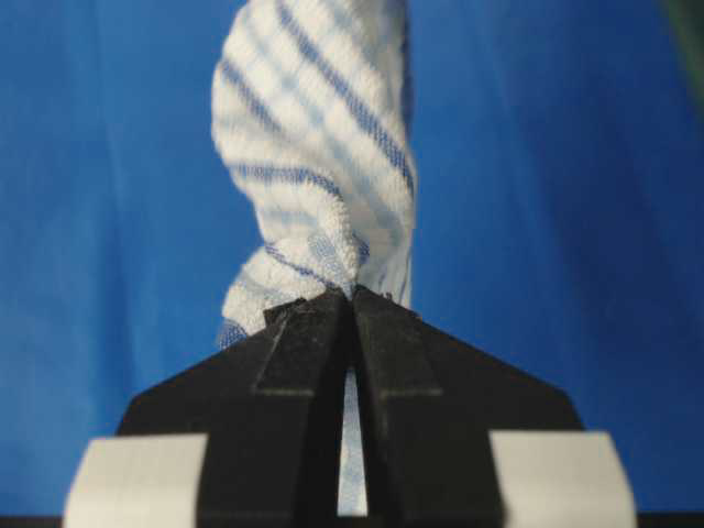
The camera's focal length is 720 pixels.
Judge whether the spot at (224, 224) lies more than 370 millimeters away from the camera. yes
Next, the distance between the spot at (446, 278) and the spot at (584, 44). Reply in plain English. A string stretched from the spot at (446, 278) to the spot at (584, 44) would measure 213 millimeters.
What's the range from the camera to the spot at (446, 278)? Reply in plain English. The distance from the camera to the spot at (446, 278) is 472 millimeters.
